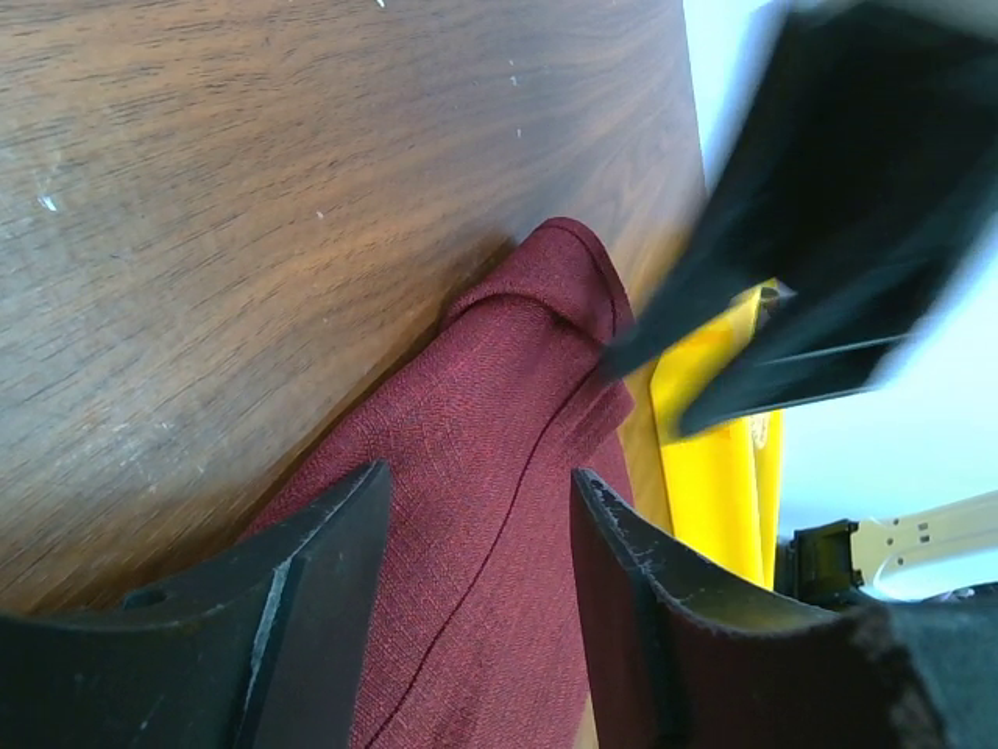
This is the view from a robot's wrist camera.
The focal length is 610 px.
**Question:** What's the approach-axis offset to the dark red soft cloth napkin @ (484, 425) from the fingertips?
1) 4 centimeters
2) 1 centimeter
3) 8 centimeters
4) 2 centimeters
**Answer:** 1

